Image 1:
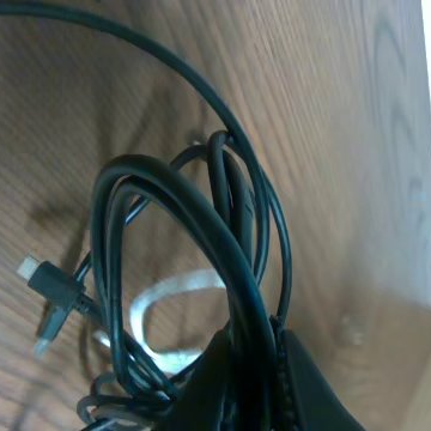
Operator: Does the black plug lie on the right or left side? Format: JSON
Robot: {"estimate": "left"}
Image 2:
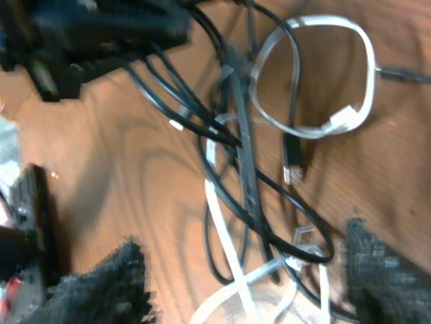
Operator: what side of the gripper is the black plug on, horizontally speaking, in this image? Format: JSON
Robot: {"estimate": "right"}
